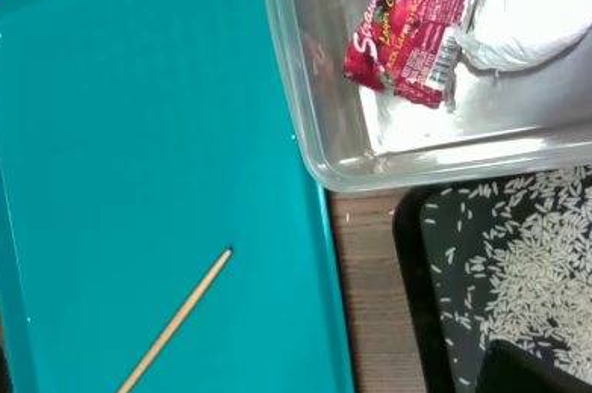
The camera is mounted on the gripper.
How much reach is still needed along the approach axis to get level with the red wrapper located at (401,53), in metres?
approx. 0.206 m
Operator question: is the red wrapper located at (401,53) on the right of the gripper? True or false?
true
